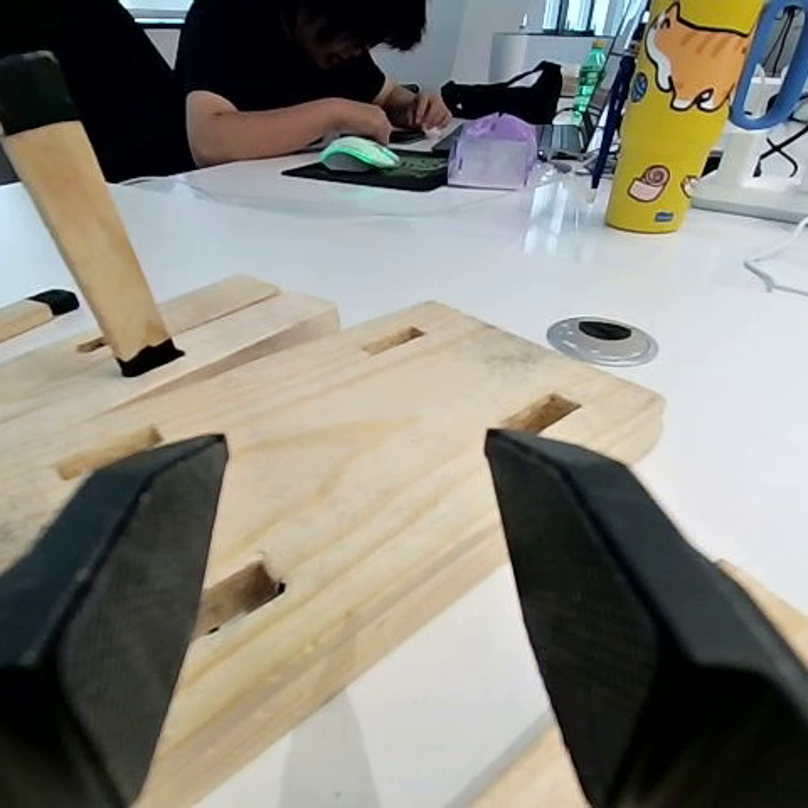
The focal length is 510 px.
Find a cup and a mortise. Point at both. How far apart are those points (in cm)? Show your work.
Cup: at (697, 59), depth ≈ 39.5 cm
Mortise: at (549, 411), depth ≈ 20.6 cm
Offset across the image ≈ 34.5 cm
Depth offset = 39.5 − 20.6 = 18.9 cm
Total distance = √(offset across the image² + depth offset²) = √(34.5² + 18.9²) = 39.3 cm
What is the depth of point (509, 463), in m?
0.092
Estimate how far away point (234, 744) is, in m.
0.117
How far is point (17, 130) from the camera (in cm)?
18.0
